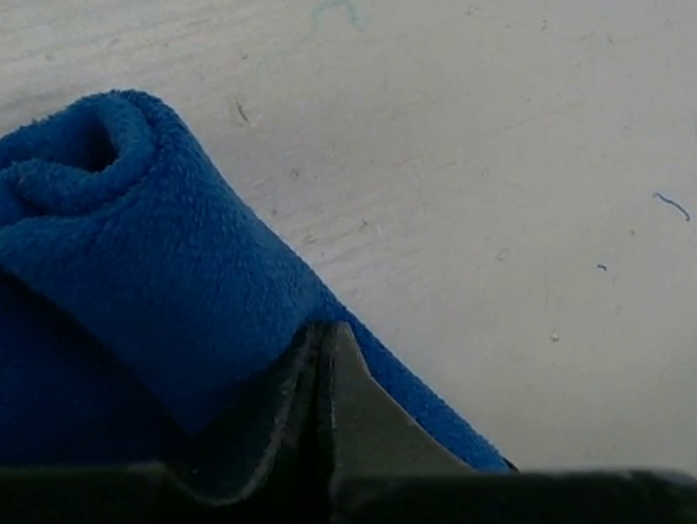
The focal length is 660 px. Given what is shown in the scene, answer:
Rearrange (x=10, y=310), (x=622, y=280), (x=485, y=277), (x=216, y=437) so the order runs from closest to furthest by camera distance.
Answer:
(x=216, y=437) → (x=10, y=310) → (x=485, y=277) → (x=622, y=280)

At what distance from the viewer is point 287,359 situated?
0.120 metres

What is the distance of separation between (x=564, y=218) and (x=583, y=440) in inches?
3.01

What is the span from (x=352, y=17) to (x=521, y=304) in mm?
100

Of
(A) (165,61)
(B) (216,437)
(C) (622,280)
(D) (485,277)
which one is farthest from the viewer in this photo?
(C) (622,280)

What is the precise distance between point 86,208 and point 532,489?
0.087 m

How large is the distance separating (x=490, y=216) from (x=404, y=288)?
0.121 feet

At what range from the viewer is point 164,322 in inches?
4.32

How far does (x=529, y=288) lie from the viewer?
0.672ft

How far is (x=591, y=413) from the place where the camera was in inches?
8.86

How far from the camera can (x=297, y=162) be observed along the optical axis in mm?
161

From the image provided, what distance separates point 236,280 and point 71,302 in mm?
27

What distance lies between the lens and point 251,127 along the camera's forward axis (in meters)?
0.154

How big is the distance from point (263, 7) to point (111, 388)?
0.301 ft

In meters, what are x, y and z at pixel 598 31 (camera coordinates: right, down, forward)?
(0.083, -0.077, 0.212)

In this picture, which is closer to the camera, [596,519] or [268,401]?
[596,519]

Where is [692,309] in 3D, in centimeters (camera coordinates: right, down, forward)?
(13.3, 1.8, 25.1)

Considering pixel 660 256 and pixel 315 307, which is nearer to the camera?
pixel 315 307

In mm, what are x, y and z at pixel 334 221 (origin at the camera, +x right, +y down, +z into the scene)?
(-4, -10, 168)

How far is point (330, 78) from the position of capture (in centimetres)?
16.3

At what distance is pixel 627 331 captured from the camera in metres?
0.231

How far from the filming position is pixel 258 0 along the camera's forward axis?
152 mm

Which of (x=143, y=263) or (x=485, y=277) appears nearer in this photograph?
(x=143, y=263)
